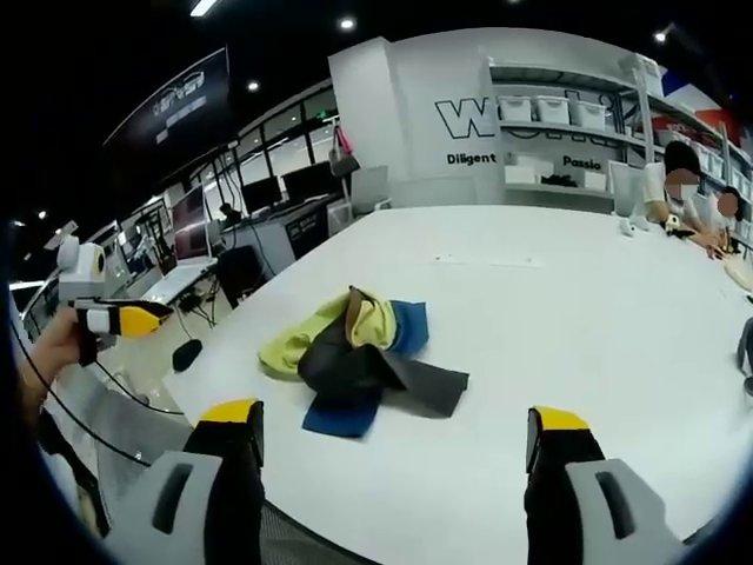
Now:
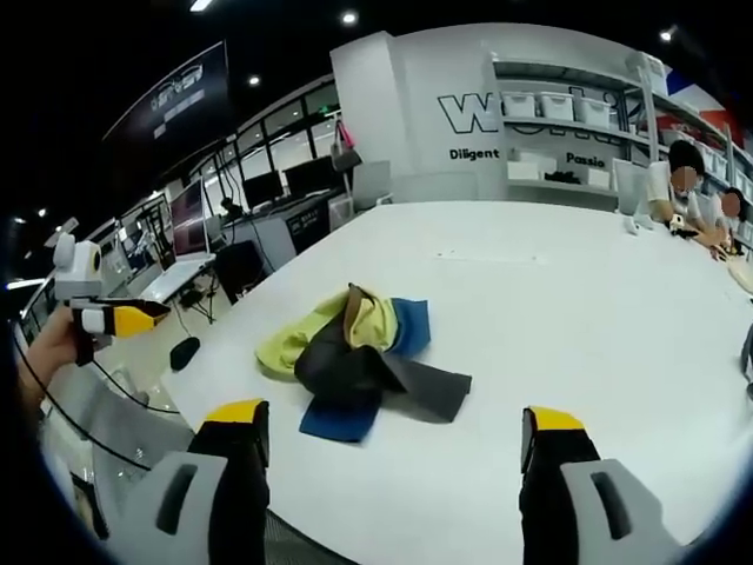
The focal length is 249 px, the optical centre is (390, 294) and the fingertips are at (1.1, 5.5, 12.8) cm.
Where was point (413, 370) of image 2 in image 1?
[413, 368]
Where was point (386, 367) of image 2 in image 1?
[387, 365]
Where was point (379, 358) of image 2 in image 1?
[380, 356]
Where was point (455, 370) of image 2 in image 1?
[453, 367]
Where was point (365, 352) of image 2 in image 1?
[366, 351]
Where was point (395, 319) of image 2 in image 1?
[395, 320]
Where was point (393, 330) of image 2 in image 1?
[393, 330]
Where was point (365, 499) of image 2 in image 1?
[366, 493]
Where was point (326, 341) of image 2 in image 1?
[327, 343]
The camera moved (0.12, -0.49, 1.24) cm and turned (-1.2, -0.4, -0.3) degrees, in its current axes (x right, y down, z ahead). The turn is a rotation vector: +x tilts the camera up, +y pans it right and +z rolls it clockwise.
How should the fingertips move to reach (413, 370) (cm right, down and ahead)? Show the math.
In image 1: (413, 368)
Lens distortion: small
With the camera's turn undone = (413, 368) rotated by (1.2, 0.4, 0.3) degrees = (414, 363)
Parallax in y = 363 - 370 = -7 px, too small to triangulate
Depth ≈ 26.2 cm
Right of the camera ≈ 2.6 cm
Down from the camera ≈ 8.4 cm
From the fingertips = (right, down, depth) - fingertips = (2.6, 8.4, 26.2) - (1.1, 5.5, 12.8) = (1.5, 2.9, 13.4) cm
Is that point where the fingertips would close? no
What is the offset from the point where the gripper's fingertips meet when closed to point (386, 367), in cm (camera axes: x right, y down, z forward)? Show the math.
In image 1: (387, 365)
Lens distortion: small
With the camera's turn undone = (387, 365) rotated by (1.2, 0.4, 0.3) degrees = (388, 359)
Parallax in y = 359 - 367 = -8 px, too small to triangulate
Depth ≈ 25.7 cm
Right of the camera ≈ -0.4 cm
Down from the camera ≈ 7.9 cm
From the fingertips = (right, down, depth) - fingertips = (-0.4, 7.9, 25.7) - (1.1, 5.5, 12.8) = (-1.5, 2.4, 12.9) cm
Is that point where the fingertips would close? no
